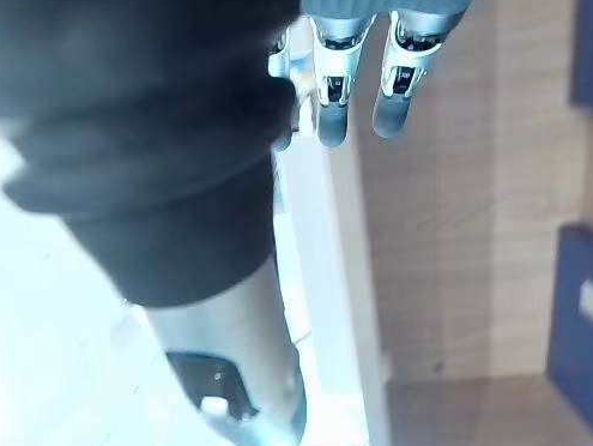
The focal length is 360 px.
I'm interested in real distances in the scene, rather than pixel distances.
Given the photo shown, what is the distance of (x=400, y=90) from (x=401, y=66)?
1.7cm

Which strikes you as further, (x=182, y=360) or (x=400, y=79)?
(x=400, y=79)

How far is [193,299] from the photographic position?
0.07 metres

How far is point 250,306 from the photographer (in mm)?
77

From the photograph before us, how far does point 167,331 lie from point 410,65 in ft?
0.42

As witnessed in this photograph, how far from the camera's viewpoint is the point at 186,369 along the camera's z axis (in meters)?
0.08

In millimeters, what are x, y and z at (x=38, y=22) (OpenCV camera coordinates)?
(-28, -21, 39)

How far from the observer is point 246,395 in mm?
86

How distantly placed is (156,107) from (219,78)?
0.035 feet

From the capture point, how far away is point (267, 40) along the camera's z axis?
2.28 inches

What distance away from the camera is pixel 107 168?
50 mm

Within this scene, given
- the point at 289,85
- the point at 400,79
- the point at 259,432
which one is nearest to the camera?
the point at 289,85

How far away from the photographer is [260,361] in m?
0.08

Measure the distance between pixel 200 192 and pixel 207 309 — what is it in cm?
2.7

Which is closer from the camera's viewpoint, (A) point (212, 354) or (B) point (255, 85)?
(B) point (255, 85)

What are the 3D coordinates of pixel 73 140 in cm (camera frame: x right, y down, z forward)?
(-2.9, -1.1, 4.8)

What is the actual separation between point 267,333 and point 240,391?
0.65 inches

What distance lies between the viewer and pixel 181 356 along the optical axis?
0.268 feet

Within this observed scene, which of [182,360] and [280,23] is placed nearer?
[280,23]

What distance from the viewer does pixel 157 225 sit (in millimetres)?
60

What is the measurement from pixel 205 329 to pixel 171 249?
22 millimetres

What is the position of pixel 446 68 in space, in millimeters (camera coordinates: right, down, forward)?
(199, -206, 491)

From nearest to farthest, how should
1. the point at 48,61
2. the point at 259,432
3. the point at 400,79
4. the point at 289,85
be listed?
the point at 48,61, the point at 289,85, the point at 259,432, the point at 400,79
